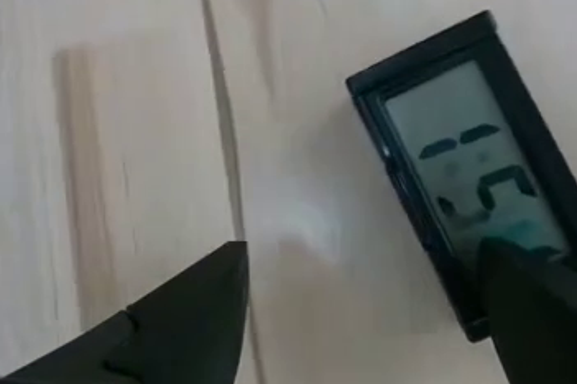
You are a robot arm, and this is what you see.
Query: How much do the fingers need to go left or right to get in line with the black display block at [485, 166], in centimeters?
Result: 2.2 cm to the right
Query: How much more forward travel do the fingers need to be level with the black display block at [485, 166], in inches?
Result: About 0.4 in
